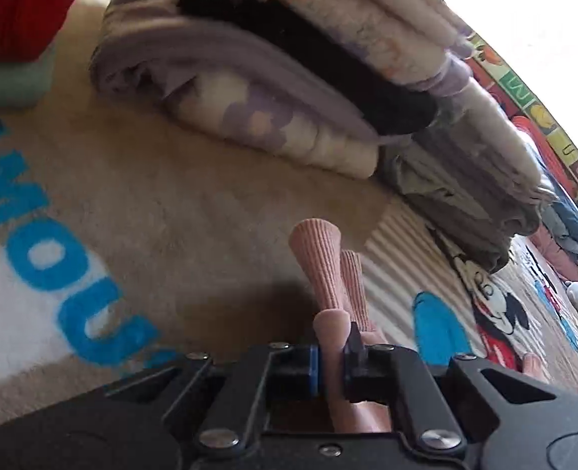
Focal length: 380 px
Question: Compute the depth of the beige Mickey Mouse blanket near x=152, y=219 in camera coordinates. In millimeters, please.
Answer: 154 millimeters.

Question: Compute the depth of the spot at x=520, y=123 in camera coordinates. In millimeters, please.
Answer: 1318 millimeters.

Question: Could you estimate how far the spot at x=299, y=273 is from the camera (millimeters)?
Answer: 195 millimeters.

